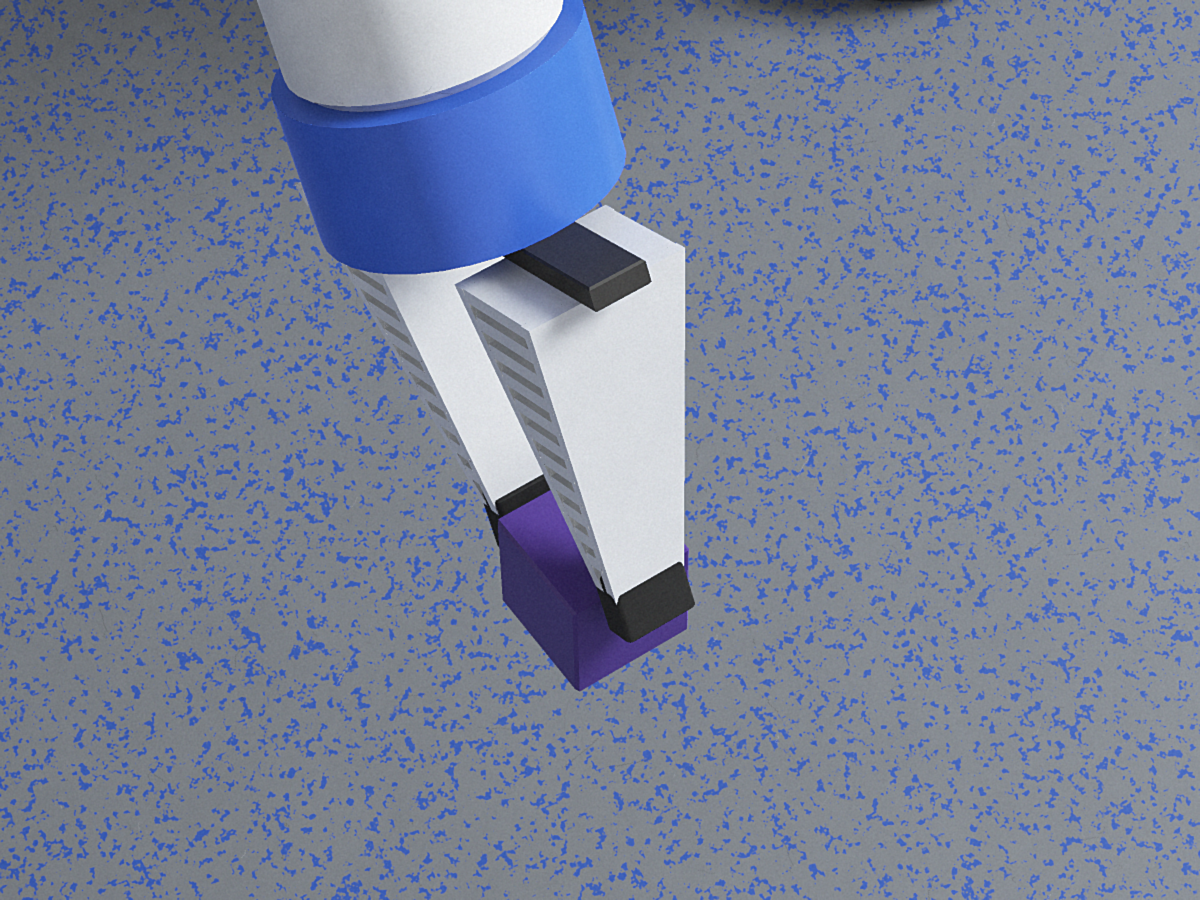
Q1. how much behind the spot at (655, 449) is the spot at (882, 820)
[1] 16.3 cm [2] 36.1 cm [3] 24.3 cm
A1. 3

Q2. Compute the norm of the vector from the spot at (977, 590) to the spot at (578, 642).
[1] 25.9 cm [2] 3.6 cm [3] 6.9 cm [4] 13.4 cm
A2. 1

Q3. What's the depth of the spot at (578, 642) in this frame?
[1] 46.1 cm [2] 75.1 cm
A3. 2

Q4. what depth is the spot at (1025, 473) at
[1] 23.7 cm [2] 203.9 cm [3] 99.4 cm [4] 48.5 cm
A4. 3

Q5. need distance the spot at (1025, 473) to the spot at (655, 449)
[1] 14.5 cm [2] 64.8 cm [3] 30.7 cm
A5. 3

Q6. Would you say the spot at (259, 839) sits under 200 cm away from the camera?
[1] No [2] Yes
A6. 2

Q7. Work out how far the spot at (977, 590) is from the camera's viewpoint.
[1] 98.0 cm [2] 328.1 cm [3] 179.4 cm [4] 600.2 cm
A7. 1

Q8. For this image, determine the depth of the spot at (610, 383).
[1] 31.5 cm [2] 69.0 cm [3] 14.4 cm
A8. 2

